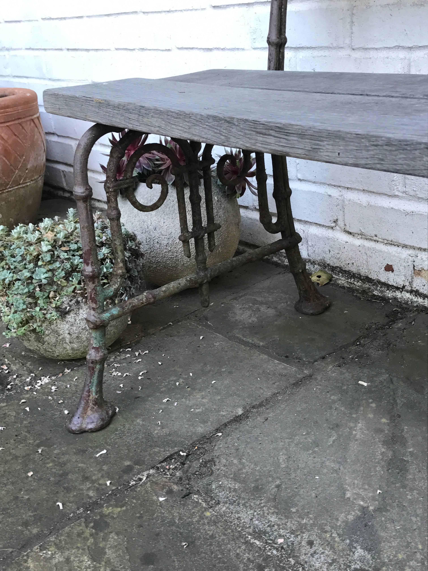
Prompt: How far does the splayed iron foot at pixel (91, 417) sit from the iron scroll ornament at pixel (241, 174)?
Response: 0.55 meters.

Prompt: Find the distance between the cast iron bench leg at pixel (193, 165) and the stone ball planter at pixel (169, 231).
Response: 0.35 meters.

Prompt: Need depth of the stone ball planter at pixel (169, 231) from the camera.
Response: 1.89 meters.

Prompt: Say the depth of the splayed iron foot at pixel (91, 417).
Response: 1.52 meters.

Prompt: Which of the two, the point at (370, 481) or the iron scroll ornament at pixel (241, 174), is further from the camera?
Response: The iron scroll ornament at pixel (241, 174).

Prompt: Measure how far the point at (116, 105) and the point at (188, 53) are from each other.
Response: 0.80 meters.

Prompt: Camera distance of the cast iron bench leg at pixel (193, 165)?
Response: 1.56 meters.

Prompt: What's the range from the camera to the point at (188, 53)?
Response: 2.09 meters.

